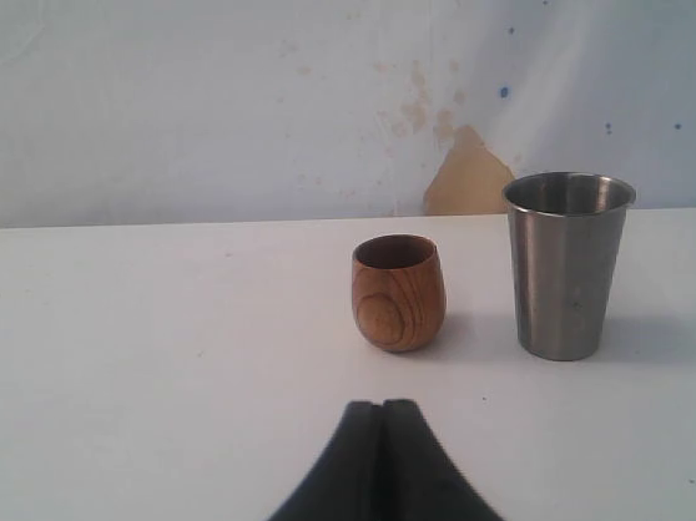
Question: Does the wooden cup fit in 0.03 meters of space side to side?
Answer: No.

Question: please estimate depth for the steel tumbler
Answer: About 0.407 meters.

